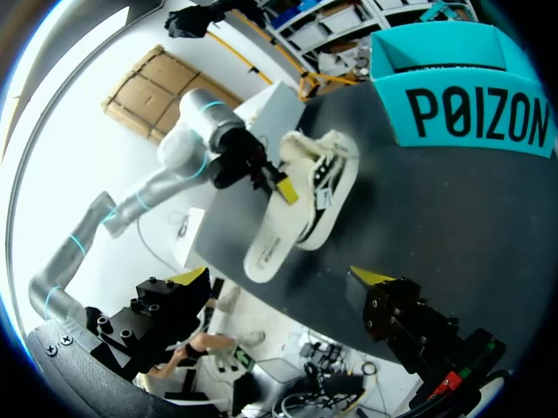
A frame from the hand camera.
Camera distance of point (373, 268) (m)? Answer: 0.249 m
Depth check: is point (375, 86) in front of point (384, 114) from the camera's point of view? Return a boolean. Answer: true
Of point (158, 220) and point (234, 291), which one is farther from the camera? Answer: point (234, 291)
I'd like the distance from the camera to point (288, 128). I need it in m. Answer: 0.569 m
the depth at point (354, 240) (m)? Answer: 0.294 m
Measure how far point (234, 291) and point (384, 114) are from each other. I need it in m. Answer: 1.708 m
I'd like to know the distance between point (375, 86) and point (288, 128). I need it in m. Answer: 0.392 m
